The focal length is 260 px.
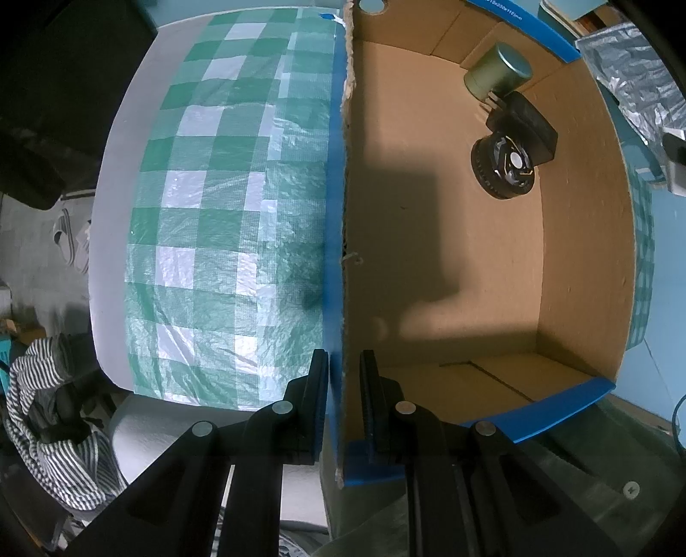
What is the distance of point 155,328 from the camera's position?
0.552ft

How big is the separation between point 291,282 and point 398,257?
0.078 metres

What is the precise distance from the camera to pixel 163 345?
0.558ft

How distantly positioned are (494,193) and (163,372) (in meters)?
0.314

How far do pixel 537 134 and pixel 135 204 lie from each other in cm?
34.2

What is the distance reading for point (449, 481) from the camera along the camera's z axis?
47 mm

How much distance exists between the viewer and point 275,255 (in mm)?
176

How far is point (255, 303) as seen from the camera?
0.582 ft

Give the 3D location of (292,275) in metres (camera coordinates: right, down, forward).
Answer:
(-0.033, -0.009, 0.179)

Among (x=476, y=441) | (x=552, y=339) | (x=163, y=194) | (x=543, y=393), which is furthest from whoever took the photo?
(x=552, y=339)

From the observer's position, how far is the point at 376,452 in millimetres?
65

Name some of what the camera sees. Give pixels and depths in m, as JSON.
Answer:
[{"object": "box", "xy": [429, 240], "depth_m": 0.189}]

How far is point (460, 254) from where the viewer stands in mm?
194

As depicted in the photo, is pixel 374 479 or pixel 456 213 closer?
pixel 374 479

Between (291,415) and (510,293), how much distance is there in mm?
218

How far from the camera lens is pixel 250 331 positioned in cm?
17.9

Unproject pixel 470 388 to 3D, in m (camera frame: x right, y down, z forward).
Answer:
(0.090, 0.069, 0.157)
